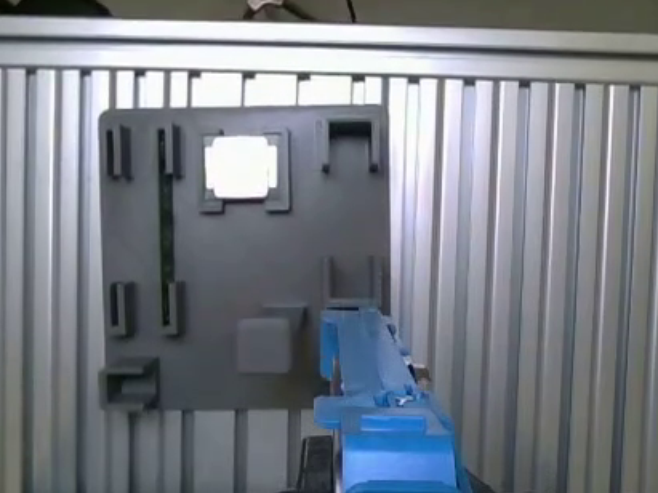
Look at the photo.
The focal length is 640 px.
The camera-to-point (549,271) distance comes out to 459 mm.
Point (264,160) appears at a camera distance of 439 mm.
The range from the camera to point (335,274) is 450 mm.
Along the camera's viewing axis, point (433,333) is 458 mm out.
